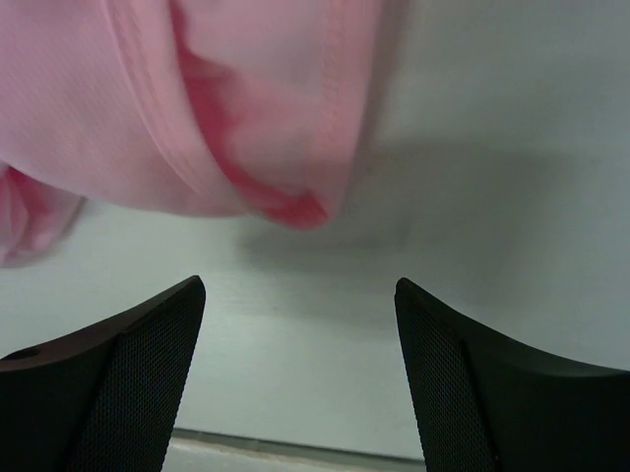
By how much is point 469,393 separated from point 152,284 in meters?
0.171

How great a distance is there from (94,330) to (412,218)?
4.10 inches

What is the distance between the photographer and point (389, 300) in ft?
0.555

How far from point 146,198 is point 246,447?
274mm

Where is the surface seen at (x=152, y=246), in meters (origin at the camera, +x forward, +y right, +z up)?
(0.180, -0.077, -0.002)

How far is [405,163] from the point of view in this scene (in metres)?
0.125

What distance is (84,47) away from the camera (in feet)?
0.340

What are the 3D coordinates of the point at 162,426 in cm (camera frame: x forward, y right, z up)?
(10.7, -4.3, -5.2)

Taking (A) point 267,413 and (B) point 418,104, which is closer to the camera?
(B) point 418,104

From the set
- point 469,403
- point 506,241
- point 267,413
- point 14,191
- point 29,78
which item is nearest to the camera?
point 469,403

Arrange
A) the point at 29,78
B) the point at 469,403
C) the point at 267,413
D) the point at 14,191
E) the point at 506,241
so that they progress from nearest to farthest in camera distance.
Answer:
the point at 469,403 < the point at 29,78 < the point at 506,241 < the point at 14,191 < the point at 267,413

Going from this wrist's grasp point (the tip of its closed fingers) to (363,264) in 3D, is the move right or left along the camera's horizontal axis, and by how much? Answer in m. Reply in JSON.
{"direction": "right", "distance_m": 0.026}

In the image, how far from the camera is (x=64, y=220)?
18.1 centimetres

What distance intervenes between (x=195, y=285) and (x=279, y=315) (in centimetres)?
6.7

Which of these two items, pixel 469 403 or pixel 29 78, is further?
pixel 29 78

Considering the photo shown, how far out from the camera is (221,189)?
0.130m

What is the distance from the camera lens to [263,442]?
320 millimetres

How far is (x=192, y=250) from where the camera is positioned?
0.177 metres

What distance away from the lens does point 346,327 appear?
18.9 cm

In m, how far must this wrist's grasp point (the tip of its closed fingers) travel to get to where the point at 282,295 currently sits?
0.037

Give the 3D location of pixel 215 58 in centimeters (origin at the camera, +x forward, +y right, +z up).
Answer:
(11.1, -2.9, 5.3)

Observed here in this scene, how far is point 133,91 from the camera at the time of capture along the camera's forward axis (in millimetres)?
109

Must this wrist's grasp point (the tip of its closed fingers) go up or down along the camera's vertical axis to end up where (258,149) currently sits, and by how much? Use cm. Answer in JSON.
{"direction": "up", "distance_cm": 4.8}

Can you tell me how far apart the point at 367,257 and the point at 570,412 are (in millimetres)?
108

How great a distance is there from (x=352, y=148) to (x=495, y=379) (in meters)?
0.083

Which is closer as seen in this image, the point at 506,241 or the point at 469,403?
the point at 469,403

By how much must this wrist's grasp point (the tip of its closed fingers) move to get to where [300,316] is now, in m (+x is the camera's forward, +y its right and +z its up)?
(0.042, -0.001, -0.020)
